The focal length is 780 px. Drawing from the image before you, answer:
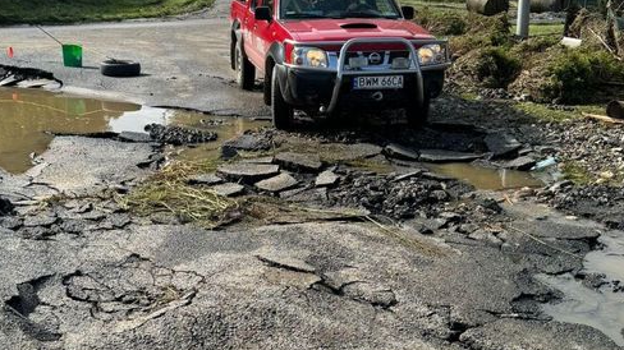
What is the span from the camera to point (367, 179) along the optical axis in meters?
7.63

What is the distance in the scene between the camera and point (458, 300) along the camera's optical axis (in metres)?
5.04

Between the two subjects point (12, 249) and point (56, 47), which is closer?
point (12, 249)

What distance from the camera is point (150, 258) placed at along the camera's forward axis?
5.67 m

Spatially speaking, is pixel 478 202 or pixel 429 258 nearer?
pixel 429 258

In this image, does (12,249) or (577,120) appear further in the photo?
(577,120)

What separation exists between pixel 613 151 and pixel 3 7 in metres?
26.3

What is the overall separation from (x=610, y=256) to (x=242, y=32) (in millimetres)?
8188

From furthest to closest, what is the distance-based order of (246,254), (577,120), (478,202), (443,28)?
(443,28) → (577,120) → (478,202) → (246,254)

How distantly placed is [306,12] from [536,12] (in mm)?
24765

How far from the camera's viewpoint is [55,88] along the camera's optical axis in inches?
525

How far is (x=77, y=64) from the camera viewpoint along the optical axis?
15.3 m

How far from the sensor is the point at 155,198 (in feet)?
22.8

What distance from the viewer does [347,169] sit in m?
8.11

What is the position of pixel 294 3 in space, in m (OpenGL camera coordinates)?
(-0.23, 2.32, -10.47)

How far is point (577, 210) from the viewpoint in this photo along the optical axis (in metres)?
7.02

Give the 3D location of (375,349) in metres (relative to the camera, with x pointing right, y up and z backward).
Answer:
(0.36, -0.99, -4.40)

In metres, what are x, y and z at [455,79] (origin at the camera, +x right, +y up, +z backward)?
(2.53, 1.68, -13.64)

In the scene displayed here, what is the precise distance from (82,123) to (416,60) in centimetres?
466

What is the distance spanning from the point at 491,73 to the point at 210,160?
21.6ft

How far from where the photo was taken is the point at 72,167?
8149 mm

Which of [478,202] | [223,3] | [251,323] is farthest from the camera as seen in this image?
[223,3]

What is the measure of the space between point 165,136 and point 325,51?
2.25m
